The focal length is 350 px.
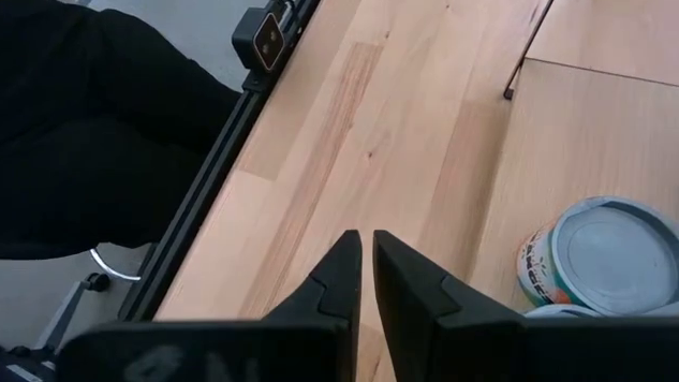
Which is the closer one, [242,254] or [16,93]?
[242,254]

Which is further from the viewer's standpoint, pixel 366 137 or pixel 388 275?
pixel 366 137

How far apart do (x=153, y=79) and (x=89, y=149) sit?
14.6 centimetres

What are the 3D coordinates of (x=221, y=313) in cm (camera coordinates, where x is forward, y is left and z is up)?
(29.0, 9.8, -10.2)

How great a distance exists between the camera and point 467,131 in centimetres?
32.5

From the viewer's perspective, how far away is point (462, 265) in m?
0.282

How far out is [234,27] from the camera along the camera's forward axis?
1508 mm

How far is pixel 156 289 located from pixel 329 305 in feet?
0.959

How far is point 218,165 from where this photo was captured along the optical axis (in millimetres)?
339

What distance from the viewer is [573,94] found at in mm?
279

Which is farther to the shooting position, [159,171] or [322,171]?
[159,171]

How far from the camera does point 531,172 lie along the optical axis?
259 millimetres

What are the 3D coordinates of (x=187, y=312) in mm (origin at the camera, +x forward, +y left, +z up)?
(294, 129, -103)

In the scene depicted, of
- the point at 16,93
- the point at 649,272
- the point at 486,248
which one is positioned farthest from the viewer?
the point at 16,93

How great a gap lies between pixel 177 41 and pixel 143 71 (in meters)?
1.150

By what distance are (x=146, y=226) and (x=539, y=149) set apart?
22.95 inches

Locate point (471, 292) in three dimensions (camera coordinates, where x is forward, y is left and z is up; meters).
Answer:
(0.069, -0.026, -0.020)

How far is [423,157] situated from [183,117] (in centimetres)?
46.2

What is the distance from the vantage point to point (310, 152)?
0.336 m

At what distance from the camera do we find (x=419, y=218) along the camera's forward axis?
11.83 inches

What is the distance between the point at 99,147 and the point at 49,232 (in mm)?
152

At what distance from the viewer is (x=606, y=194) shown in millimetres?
247

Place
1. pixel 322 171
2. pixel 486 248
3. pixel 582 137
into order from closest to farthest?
pixel 486 248, pixel 582 137, pixel 322 171
